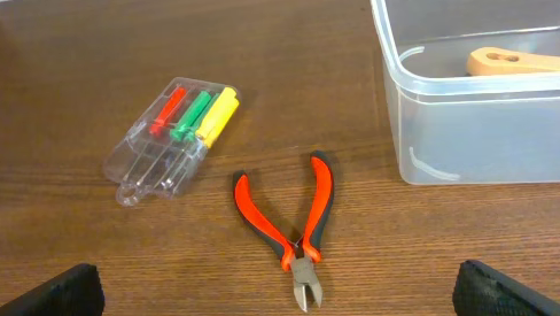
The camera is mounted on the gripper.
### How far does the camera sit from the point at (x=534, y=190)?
23.1 cm

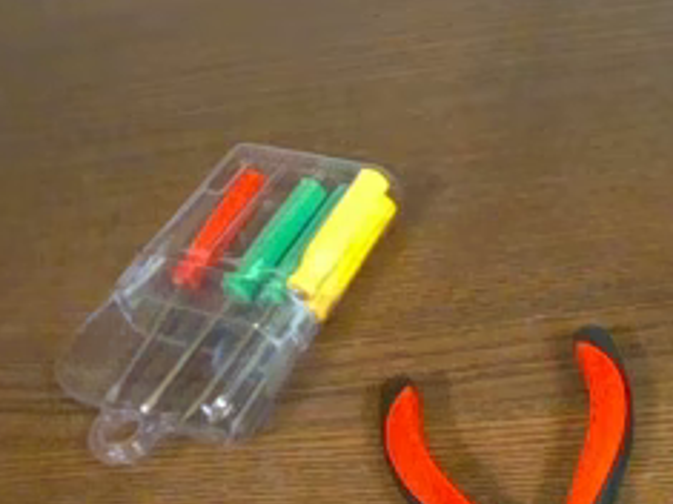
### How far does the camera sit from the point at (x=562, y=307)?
28.2 cm

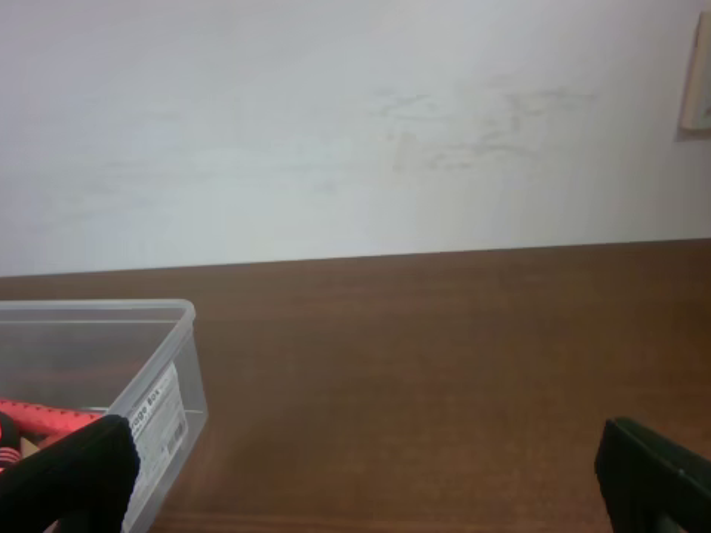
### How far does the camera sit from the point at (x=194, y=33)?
52.8 cm

